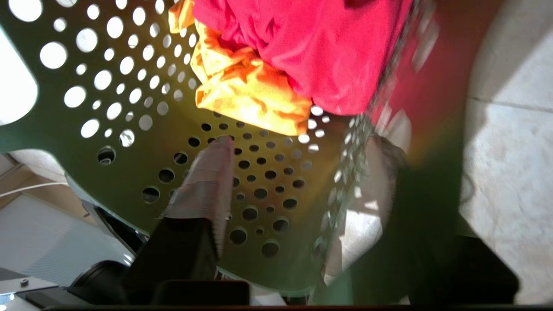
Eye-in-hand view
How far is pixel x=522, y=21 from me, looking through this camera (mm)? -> roughly 307 mm
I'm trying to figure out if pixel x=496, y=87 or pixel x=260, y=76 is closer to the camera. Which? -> pixel x=260, y=76
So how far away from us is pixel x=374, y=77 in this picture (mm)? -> roughly 254 mm
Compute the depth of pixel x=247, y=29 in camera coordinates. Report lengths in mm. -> roughly 275 mm
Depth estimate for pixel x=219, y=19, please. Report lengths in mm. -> roughly 282 mm
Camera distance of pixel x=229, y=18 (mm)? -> roughly 279 mm
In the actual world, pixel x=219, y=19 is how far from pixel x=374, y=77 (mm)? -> roughly 166 mm
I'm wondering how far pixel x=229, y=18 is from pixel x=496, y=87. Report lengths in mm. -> roughly 356 mm
